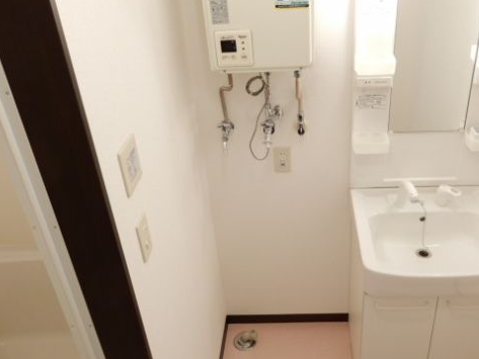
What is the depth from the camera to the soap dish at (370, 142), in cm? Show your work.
Edges: (351, 144), (389, 143)
True span across the view ≈ 15.6 cm
Span in the image = √((389 - 351)² + (144 - 143)²) = 38 px
Focal length ≈ 450 px
Distance from the camera = focal length · true span / span in the image = 450 · 15.6 / 38 = 184.7 cm
